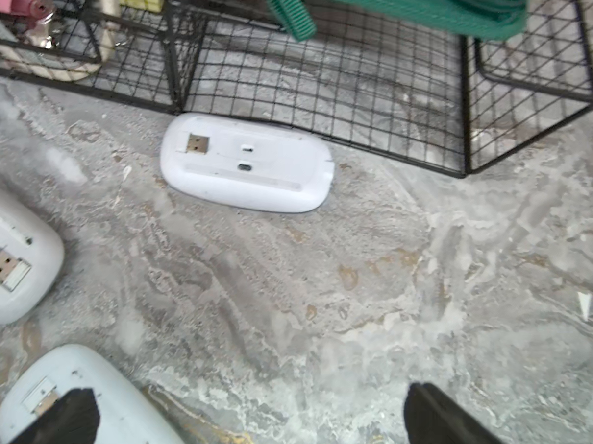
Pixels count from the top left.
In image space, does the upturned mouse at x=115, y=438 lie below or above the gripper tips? Below
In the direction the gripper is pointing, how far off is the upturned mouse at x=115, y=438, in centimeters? 3.1 centimeters
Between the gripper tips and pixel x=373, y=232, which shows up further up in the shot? Pixel x=373, y=232
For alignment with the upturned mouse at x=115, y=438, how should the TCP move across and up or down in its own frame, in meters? Left by 0.064 meters; down by 0.073 meters
